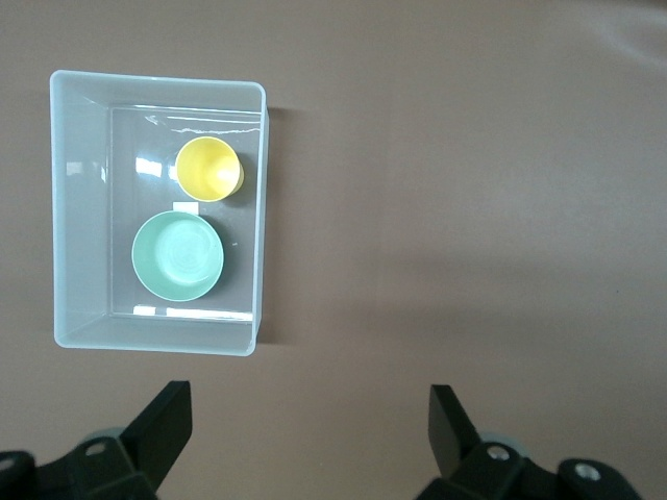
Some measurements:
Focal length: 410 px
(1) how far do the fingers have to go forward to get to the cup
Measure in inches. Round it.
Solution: 15 in
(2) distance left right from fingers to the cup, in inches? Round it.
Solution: 6 in left
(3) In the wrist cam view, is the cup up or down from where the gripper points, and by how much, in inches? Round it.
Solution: 6 in up
